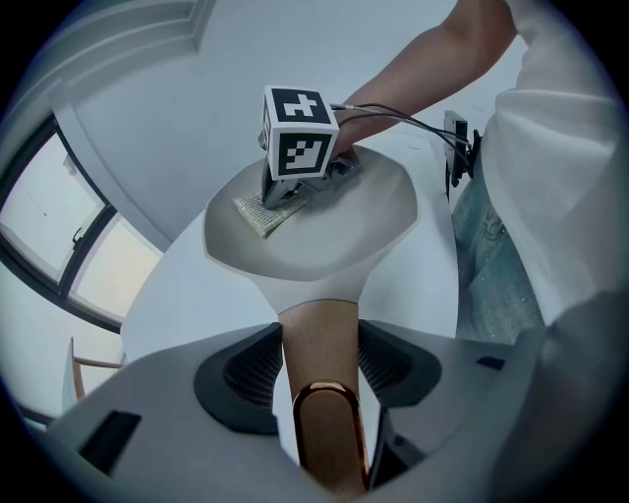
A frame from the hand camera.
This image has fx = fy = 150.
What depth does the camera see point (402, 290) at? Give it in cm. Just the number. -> 18.1
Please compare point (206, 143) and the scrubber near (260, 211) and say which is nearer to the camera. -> scrubber near (260, 211)
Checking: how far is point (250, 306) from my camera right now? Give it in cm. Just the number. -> 20.0
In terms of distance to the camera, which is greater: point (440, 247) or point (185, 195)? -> point (185, 195)
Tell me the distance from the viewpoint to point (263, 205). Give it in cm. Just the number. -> 27.1
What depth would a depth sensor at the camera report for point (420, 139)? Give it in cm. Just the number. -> 48.7
